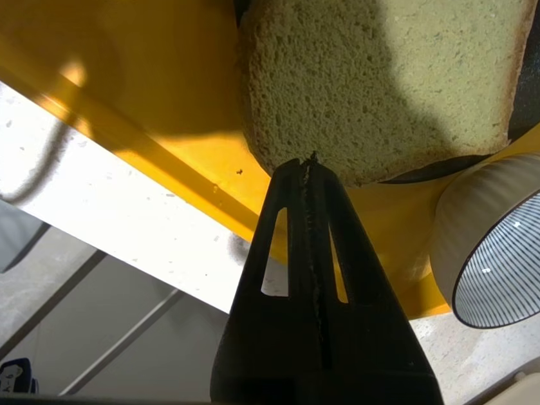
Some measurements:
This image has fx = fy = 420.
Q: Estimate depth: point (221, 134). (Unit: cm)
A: About 19.5 cm.
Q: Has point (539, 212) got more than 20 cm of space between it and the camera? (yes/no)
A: Yes.
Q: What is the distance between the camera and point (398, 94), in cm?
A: About 18.4 cm.
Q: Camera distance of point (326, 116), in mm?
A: About 175 mm.
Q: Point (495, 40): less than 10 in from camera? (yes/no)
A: Yes.
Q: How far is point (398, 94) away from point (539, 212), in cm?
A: About 15.0 cm.
